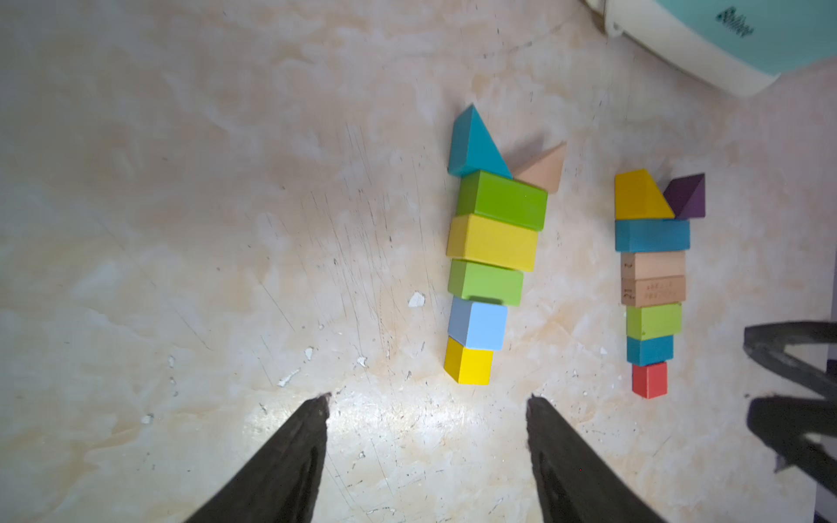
In a copy of this image mirrored left-to-right, is the purple wedge located at (688, 197) to the left or right of the teal wedge located at (474, 145)? left
If a text caption were centered exactly between the purple wedge located at (688, 197) and the teal wedge located at (474, 145), on which side of the caption would the purple wedge located at (688, 197) be: left or right? right
If you covered the half of the photo that does show the tan wedge located at (545, 168), which half would stay visible, left or right? left
Trimming the image upward from its lower edge, which of the teal wedge located at (474, 145) or the red cube located at (650, 380) is the last to be trimmed off? the teal wedge
In a NumPy image array indexed as img[row, col] with row 0 at the top, is the row index of the red cube located at (650, 380) larger than that of the teal wedge located at (474, 145)? yes
